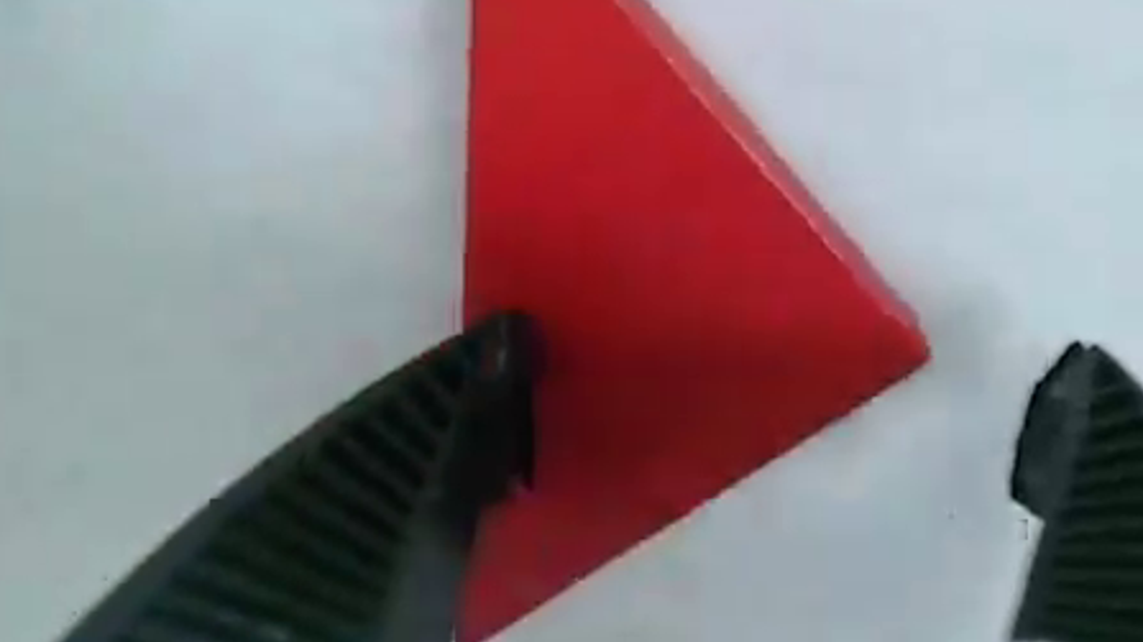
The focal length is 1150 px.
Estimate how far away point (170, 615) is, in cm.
8.3
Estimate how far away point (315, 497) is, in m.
0.095
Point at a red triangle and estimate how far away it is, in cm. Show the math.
Position in the image: (717, 323)
Opposite edges: (466, 238), (852, 246)
Size in the image = √((852 − 466)² + (246 − 238)²) = 386 px
Real size ≈ 4.0 cm
Depth = focal length × real size / size in the image = 1150 × 4.0 / 386 = 11.9 cm
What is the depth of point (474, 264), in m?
0.122
